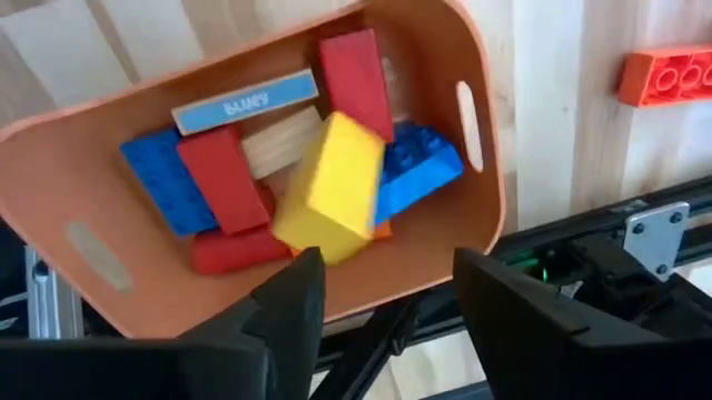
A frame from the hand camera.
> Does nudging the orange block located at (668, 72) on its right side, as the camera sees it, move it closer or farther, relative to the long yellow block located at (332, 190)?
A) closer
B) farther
A)
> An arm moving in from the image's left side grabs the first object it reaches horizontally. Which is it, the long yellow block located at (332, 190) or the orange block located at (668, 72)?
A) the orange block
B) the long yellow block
B)
